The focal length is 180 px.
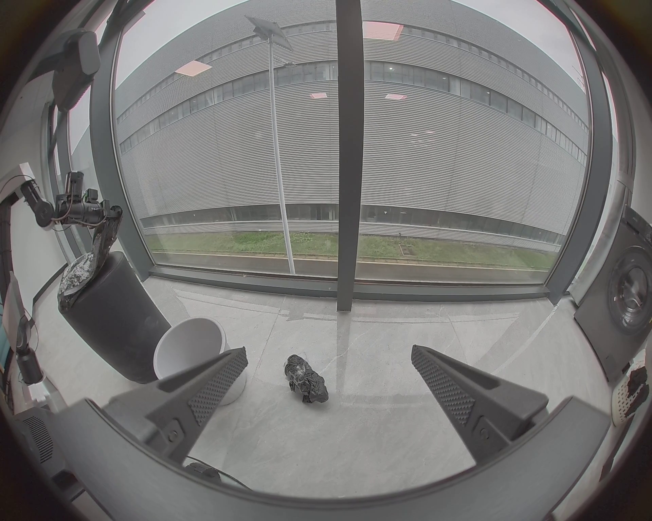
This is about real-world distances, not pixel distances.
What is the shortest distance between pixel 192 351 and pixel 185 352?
2.3 cm

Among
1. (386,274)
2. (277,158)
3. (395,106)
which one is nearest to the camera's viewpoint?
(395,106)

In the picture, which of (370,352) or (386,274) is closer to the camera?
(370,352)

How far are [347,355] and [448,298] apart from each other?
0.580 m

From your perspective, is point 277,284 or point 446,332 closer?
point 446,332

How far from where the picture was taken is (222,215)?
789 mm

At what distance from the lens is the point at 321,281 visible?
881mm

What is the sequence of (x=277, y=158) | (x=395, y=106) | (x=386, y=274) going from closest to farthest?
(x=395, y=106), (x=277, y=158), (x=386, y=274)

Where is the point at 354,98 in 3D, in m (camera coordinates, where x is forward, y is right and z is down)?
(0.348, 0.075, -0.413)

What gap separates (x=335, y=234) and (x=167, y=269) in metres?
1.208

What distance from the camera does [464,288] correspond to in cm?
76.8

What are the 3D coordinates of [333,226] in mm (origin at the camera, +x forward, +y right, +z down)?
(750, 37, -149)

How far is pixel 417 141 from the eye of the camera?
50.3cm

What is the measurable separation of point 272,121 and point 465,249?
38.98 inches

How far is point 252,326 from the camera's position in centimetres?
70.9

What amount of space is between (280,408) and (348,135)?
2.681 ft

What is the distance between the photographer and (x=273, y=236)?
816mm

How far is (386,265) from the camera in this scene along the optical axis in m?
0.801

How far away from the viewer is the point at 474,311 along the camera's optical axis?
69.7 cm

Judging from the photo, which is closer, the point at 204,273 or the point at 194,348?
the point at 194,348

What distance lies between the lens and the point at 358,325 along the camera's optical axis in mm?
708

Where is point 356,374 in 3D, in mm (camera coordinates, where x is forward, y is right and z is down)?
(533, 107, 389)

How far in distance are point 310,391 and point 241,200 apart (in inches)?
31.16
